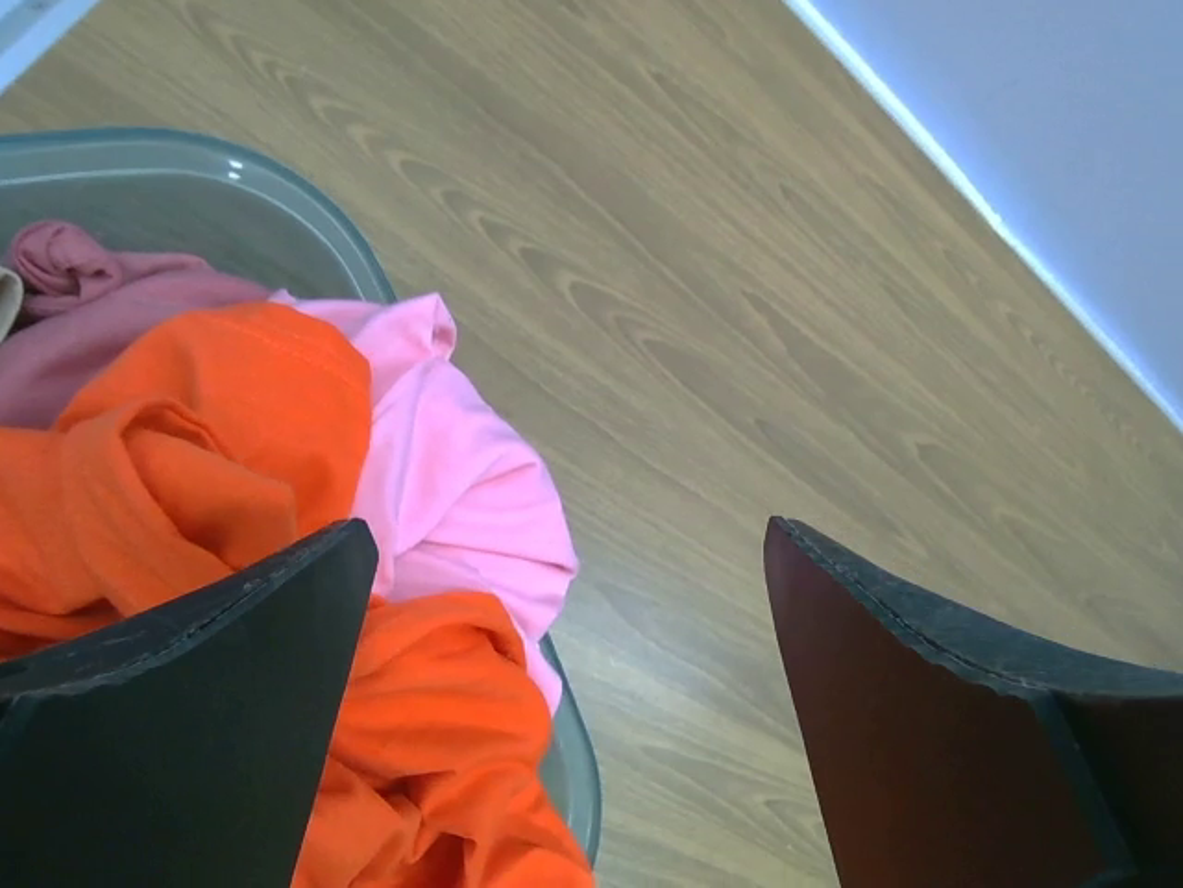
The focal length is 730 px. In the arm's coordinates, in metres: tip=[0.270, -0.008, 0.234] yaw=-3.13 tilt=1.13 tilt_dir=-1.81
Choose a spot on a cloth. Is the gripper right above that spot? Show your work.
Cloth: pixel (457, 498)
Spot straight below the gripper: (421, 556)
Gap right in the image ≈ 0.014 m
Gap up in the image ≈ 0.022 m
Image right, in the arm's axes = (cos(yaw), sin(yaw)) = (cos(-3.13), sin(-3.13)) = (-1.000, -0.012)
Image up, in the arm's axes = (-sin(yaw), cos(yaw)) = (0.012, -1.000)
Move = gap right × image right + gap up × image up = 0.014 × (-1.000, -0.012) + 0.022 × (0.012, -1.000) = (-0.014, -0.022) m
Target = tip + move = (0.270, -0.008) + (-0.014, -0.022) = (0.256, -0.030) m
Length of the move = √((-0.014)² + (-0.022)²) = 0.026 m
Lined up (within 0.02 m)? 0.026 ≥ 0.02, so no
